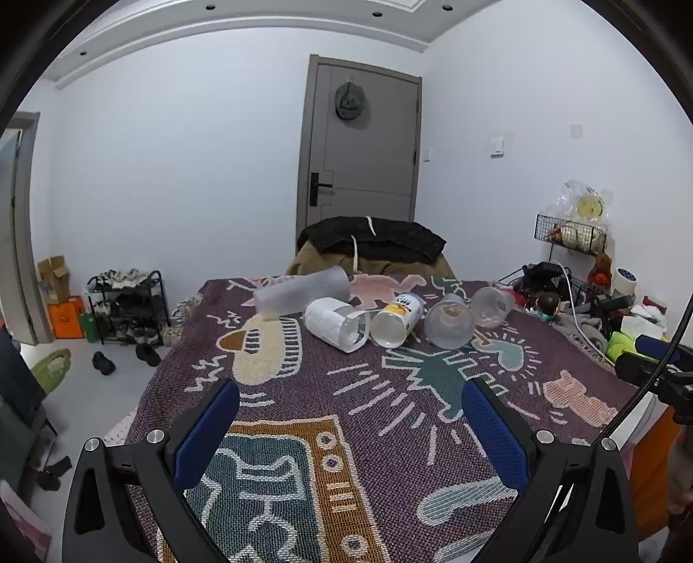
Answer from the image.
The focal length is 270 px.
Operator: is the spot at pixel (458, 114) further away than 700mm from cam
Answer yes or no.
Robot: Yes
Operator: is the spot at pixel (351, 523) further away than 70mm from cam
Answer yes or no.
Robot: Yes
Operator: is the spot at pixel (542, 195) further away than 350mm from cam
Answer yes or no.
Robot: Yes
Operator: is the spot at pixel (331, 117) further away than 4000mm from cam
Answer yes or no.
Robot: No
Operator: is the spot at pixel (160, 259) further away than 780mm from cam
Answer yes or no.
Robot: Yes
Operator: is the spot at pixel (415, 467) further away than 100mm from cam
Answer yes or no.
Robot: Yes
